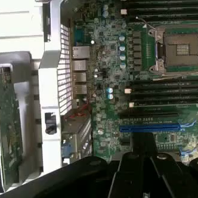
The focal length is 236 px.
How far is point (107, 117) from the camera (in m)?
0.359
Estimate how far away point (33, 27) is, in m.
0.378
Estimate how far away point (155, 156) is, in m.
0.110
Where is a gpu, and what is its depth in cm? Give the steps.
Position in the image: (8, 126)
Opposite edges: (4, 66), (13, 182)
Span in the image = sqrt((13 - 4)**2 + (182 - 66)**2) = 116 px
Real span ~ 16.1 cm
Distance = focal length * real span / span in the image = 236 * 16.1 / 116 = 32.8 cm
